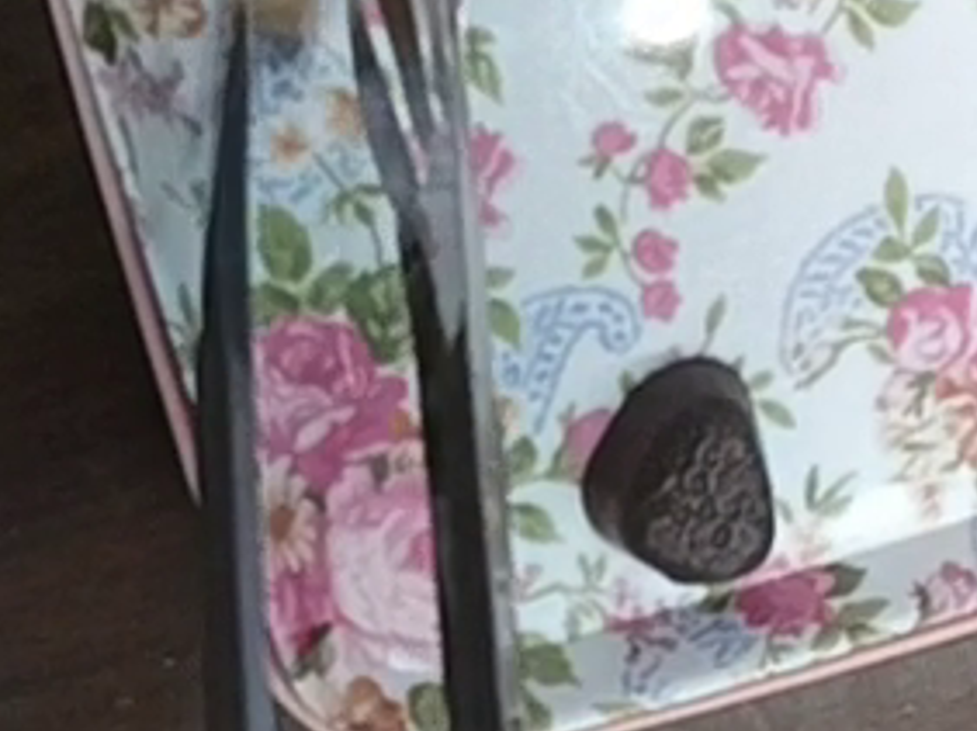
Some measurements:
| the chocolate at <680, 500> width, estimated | 2.8 cm |
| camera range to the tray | 16.1 cm |
